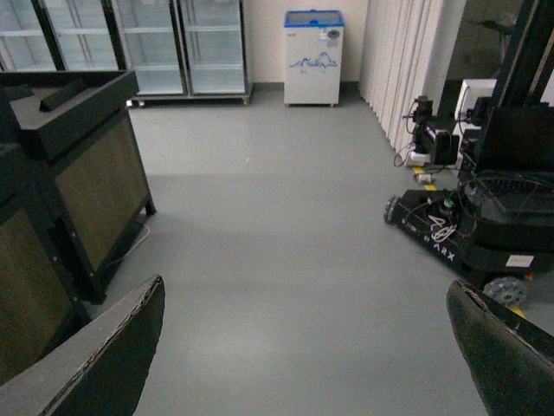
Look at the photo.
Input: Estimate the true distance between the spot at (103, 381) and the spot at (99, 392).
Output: 0.2 cm
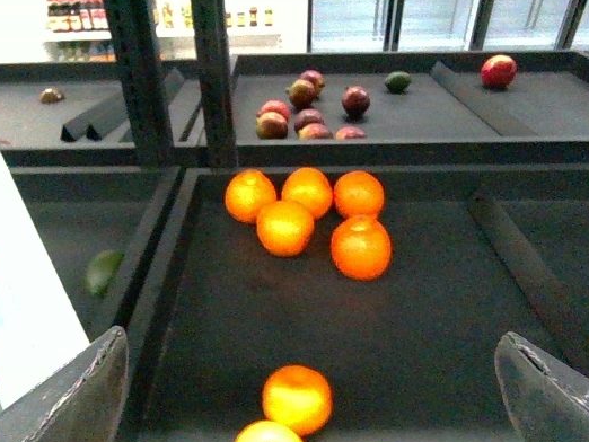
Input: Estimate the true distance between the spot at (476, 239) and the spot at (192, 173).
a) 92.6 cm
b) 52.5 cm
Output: b)
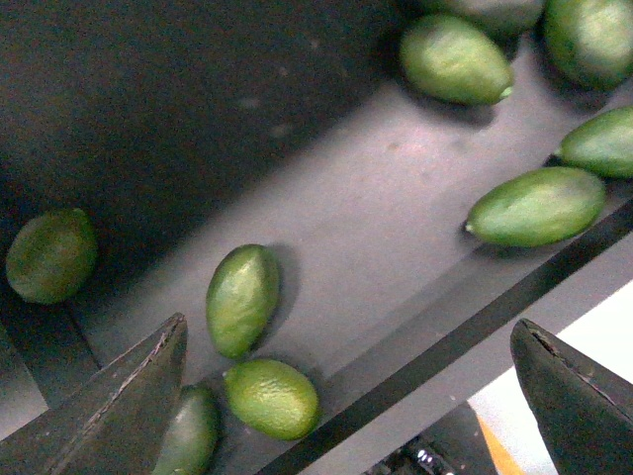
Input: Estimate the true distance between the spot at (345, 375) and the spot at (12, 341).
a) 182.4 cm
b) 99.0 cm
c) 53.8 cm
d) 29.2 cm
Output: d)
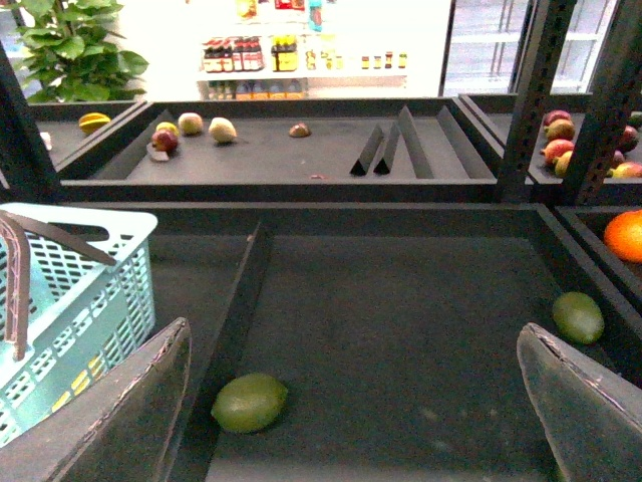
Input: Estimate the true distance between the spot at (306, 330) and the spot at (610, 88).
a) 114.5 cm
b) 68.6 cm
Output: b)
